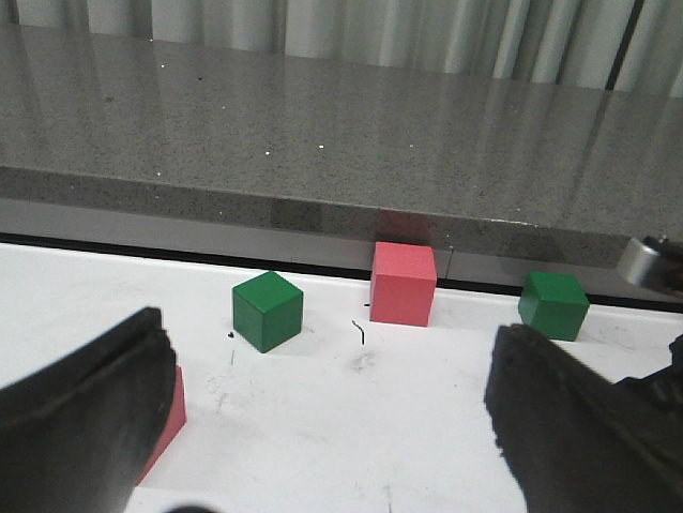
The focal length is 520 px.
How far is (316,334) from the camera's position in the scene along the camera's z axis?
514 mm

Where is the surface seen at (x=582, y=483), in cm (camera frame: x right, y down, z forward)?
(3.7, 3.5, 8.3)

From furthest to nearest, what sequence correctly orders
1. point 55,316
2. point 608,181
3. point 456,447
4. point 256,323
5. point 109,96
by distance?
1. point 109,96
2. point 608,181
3. point 55,316
4. point 256,323
5. point 456,447

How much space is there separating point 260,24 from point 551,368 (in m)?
1.115

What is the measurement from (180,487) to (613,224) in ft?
1.586

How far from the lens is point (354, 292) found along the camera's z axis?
1.884ft

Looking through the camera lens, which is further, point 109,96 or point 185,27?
point 185,27

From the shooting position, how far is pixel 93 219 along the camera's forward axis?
1.902 ft

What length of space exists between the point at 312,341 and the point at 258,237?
14.1 cm

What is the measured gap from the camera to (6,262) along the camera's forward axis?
1.854 feet

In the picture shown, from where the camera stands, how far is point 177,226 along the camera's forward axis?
1.897 ft

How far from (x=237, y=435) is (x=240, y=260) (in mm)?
233

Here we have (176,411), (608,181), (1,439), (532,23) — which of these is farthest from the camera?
(532,23)

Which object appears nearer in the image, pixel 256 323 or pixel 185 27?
pixel 256 323

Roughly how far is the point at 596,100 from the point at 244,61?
0.669m

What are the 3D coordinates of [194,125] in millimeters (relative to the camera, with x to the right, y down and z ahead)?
(-195, -173, 692)

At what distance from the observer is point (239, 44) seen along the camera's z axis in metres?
1.073

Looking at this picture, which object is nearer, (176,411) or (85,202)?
(176,411)

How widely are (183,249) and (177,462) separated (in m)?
0.266

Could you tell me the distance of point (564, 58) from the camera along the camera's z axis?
1073 millimetres

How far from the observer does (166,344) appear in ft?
0.327

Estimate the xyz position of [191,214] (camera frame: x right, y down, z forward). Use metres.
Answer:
(-0.162, -0.045, 0.567)

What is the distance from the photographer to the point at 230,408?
43.3 cm
